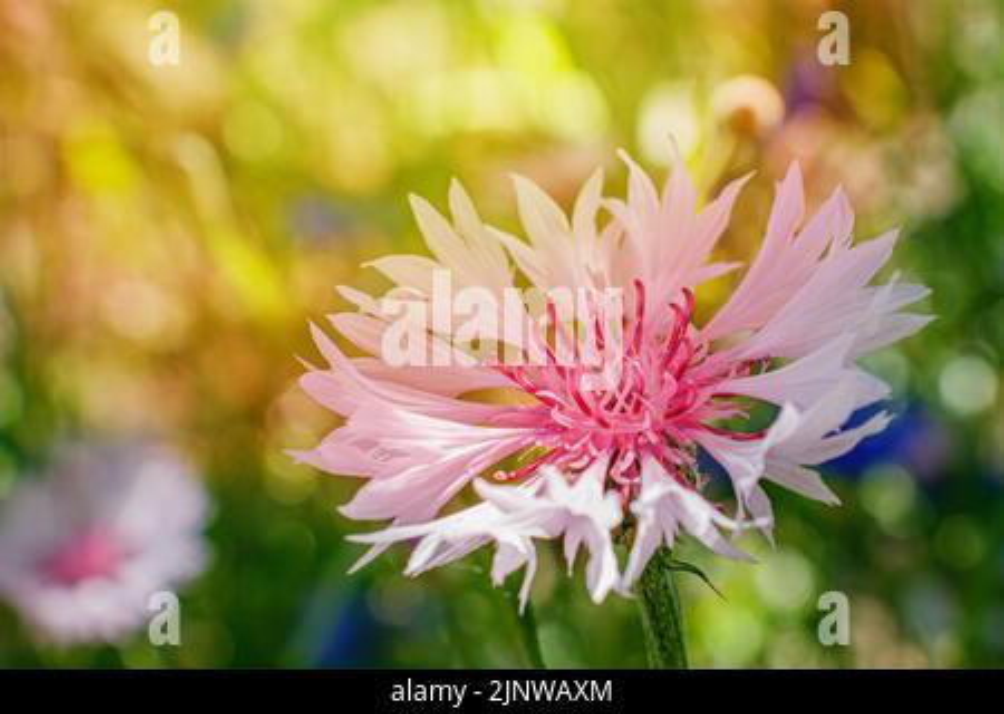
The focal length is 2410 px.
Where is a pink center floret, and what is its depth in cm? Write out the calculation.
Pixel: (630, 398)
Edges: (496, 474), (759, 362)
Size in the image = √((759 − 496)² + (474 − 362)²) = 286 px
Actual size ≈ 1.9 cm
Distance from the camera = focal length × actual size / size in the image = 2410 × 1.9 / 286 = 16.0 cm
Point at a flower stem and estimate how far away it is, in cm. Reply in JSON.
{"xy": [661, 614], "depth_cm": 15.7}
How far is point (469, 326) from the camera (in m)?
0.161
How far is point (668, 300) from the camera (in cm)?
16.2
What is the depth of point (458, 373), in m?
0.162
